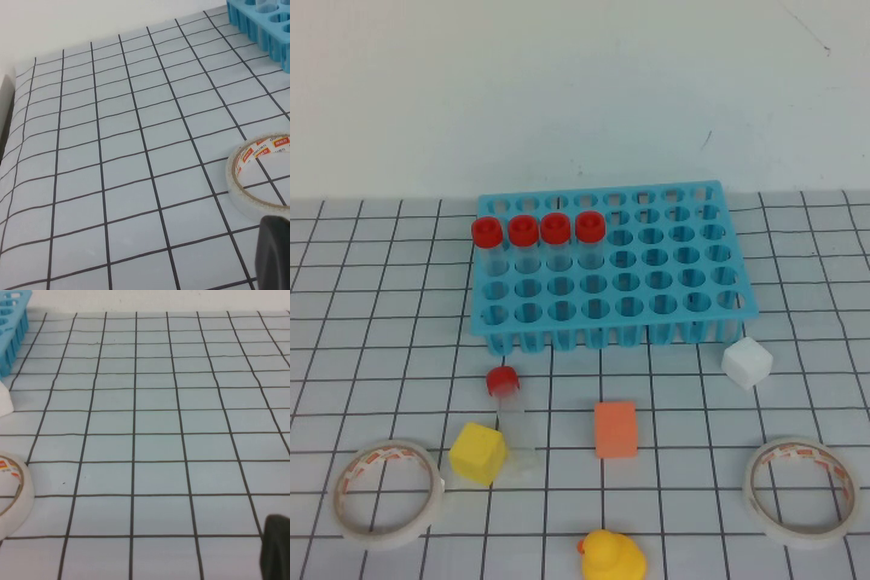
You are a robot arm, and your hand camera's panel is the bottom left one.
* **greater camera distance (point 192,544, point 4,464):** point 4,464
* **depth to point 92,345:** 19 in
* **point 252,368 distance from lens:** 17 in
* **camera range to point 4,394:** 14 in
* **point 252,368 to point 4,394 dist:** 11 in
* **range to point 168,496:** 11 in
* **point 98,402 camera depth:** 15 in
